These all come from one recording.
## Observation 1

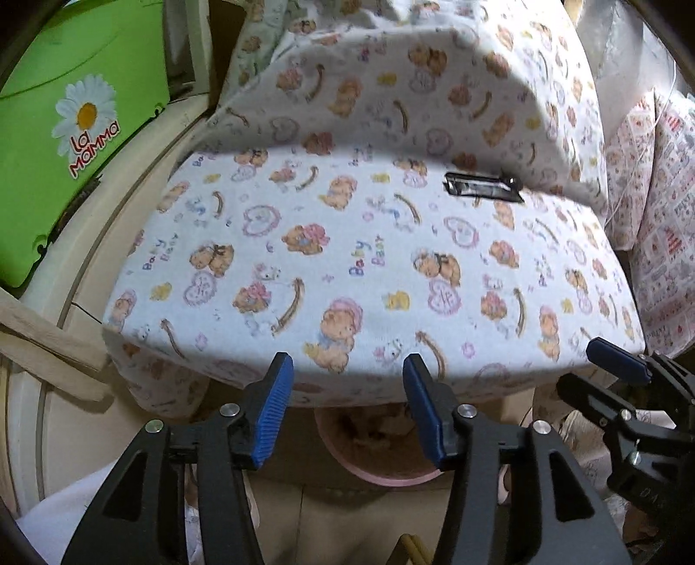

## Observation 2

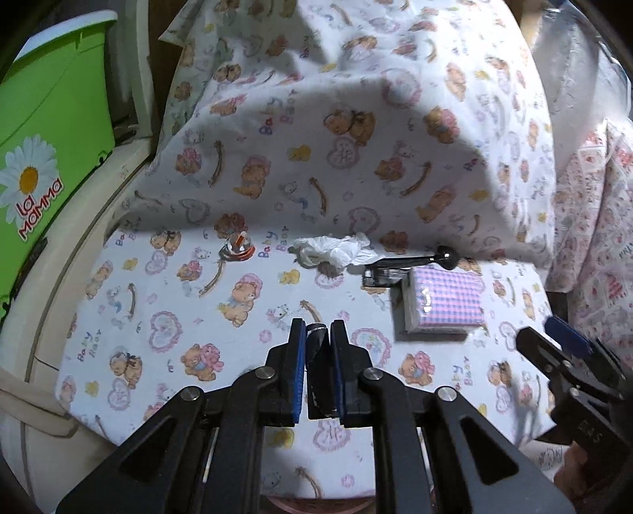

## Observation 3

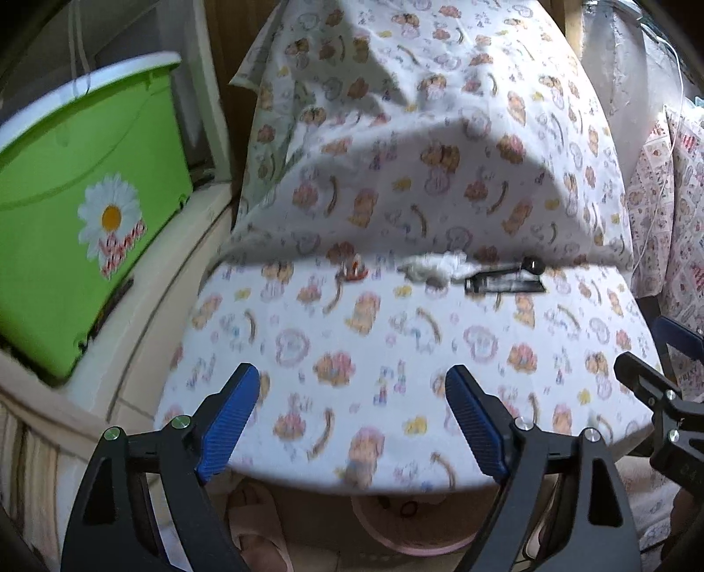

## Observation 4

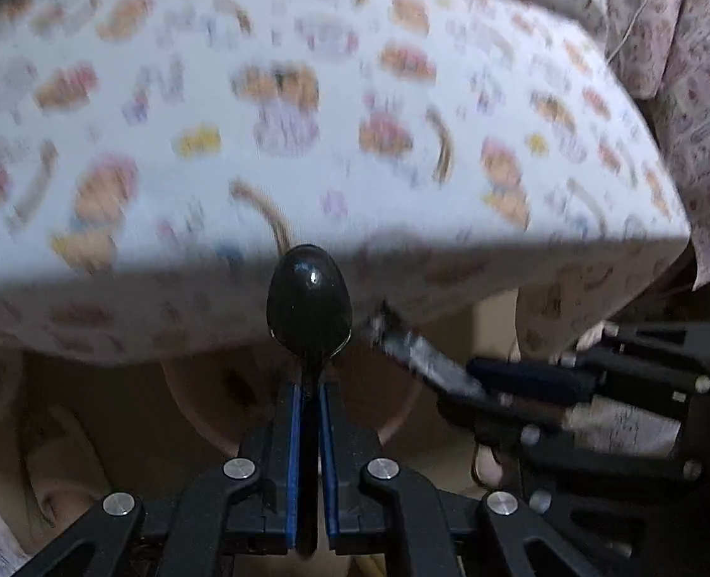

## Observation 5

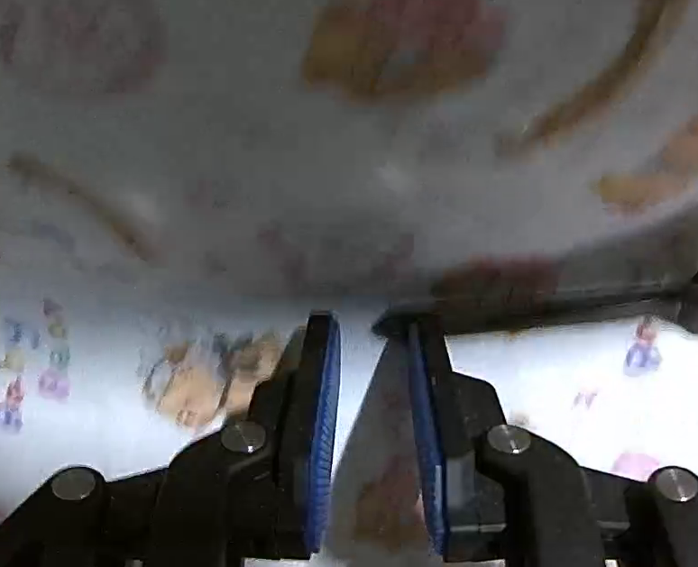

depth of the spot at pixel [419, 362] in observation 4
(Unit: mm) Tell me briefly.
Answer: Approximately 167 mm.
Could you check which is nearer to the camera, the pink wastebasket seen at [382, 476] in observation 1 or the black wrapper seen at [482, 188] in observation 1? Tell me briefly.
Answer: It's the black wrapper.
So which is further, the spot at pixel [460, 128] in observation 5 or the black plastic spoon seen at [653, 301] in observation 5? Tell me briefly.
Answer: The farther one is the black plastic spoon seen at [653, 301] in observation 5.
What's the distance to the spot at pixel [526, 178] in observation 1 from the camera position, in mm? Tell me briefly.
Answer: Maybe 267 mm.
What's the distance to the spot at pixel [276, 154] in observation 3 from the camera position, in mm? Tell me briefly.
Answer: It's roughly 358 mm from the lens.
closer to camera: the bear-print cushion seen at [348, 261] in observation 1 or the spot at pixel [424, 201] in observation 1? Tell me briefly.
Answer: It looks like the bear-print cushion seen at [348, 261] in observation 1 is nearer.
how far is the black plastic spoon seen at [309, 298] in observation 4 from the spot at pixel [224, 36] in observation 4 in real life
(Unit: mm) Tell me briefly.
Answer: Estimated: 140 mm.
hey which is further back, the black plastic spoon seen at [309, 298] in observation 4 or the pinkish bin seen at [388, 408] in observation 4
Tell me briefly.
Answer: Probably the pinkish bin.
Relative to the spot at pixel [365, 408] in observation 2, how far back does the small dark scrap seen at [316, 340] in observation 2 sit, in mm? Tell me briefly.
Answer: Close to 47 mm.
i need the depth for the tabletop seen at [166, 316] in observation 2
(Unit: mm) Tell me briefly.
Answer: Approximately 175 mm.
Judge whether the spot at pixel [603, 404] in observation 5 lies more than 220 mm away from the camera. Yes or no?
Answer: no
